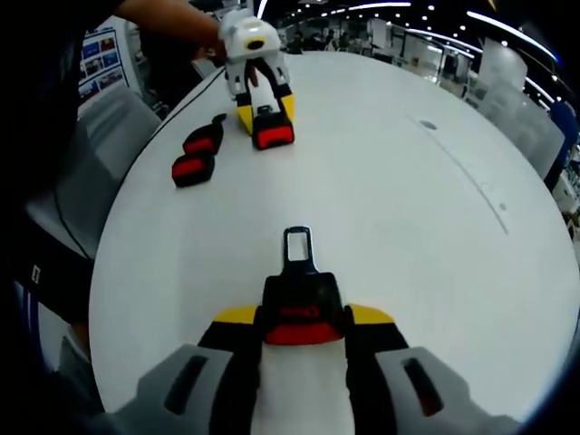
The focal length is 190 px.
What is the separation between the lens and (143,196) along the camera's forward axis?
21.1cm

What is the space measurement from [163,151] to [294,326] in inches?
14.14

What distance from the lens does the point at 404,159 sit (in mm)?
215

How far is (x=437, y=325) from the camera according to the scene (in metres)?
0.105

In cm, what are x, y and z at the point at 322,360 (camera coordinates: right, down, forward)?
(1.8, 9.5, 10.5)

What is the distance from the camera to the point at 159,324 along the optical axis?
11.7 cm

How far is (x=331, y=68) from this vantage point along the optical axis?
0.577 metres

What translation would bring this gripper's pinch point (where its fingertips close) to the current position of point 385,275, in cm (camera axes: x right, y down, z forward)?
(6.7, -1.9, 1.1)

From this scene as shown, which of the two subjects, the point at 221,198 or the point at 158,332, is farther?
the point at 221,198

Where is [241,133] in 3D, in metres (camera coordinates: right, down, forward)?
(-0.087, -0.138, 0.270)

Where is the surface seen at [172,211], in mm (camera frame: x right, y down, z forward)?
(-143, -11, 187)

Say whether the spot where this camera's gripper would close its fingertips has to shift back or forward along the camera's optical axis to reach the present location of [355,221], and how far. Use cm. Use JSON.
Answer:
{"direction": "forward", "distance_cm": 4.0}

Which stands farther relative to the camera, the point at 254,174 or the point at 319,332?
the point at 254,174

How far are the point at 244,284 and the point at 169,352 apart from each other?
0.317 ft

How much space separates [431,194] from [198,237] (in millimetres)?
255

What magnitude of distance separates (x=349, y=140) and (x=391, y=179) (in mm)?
87

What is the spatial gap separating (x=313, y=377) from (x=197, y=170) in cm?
22.5

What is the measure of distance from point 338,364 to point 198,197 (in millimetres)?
210

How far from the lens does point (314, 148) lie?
23.1 centimetres

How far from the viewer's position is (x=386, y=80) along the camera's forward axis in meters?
0.491

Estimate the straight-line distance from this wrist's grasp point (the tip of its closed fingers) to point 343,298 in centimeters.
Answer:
3.1

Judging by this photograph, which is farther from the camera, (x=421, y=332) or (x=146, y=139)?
(x=146, y=139)

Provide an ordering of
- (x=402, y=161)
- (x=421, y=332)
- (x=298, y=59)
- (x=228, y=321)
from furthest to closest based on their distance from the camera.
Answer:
1. (x=298, y=59)
2. (x=402, y=161)
3. (x=421, y=332)
4. (x=228, y=321)

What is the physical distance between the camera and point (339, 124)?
0.879ft

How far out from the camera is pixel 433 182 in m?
0.190

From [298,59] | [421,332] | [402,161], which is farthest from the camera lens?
[298,59]

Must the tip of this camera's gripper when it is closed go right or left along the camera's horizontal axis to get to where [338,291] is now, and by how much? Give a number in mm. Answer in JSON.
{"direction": "right", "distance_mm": 24}
